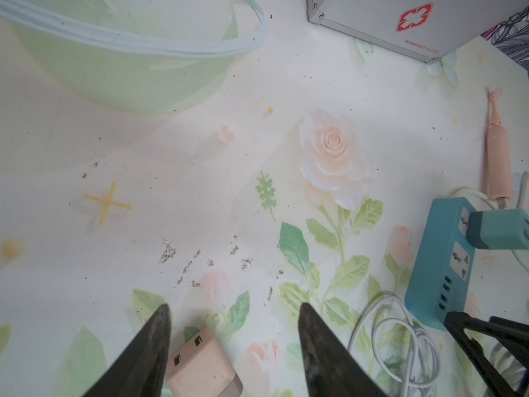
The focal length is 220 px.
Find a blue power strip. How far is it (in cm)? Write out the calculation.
Pixel: (439, 283)
Endpoints: (427, 326), (464, 197)
Size in the image = sqrt((464 - 427)**2 + (326 - 197)**2) = 134 px
Actual size ~ 16.5 cm
Depth = focal length * actual size / size in the image = 220 * 16.5 / 134 = 27.1 cm
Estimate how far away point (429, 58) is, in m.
0.359
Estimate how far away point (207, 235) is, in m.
0.201
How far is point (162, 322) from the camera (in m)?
0.082
